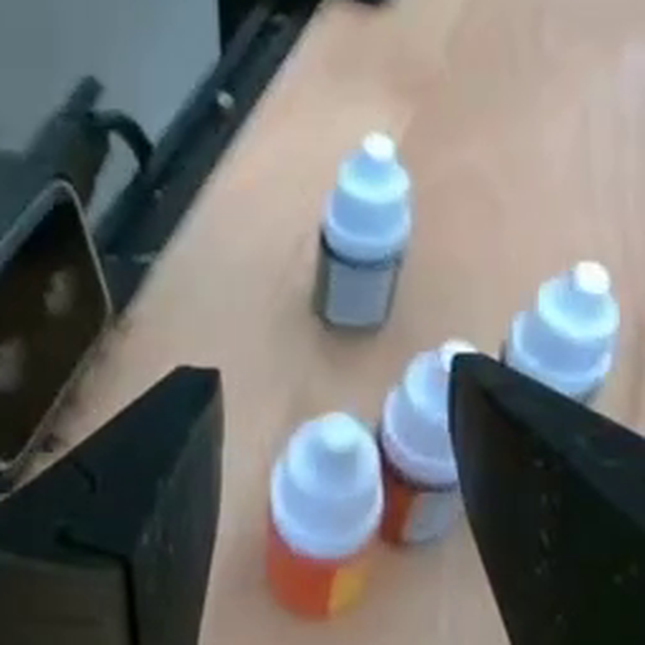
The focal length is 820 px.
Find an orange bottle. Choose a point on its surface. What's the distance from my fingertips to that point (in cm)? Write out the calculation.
Where the fingertips would meet: at (340, 384), depth: about 10.9 cm
Orange bottle: at (325, 514), depth: about 12.3 cm
Forward = object depth - fingertip depth = 12.3 - 10.9 = 1.4 cm
Right of the fingertips: about -0.1 cm
Down from the fingertips: about 2.2 cm
Total distance = sqrt(forward^2 + right^2 + down^2) = sqrt(1.4^2 + (-0.1)^2 + 2.2^2) = 2.6 cm
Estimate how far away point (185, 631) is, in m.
0.082
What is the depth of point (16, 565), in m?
0.040
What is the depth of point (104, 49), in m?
1.657
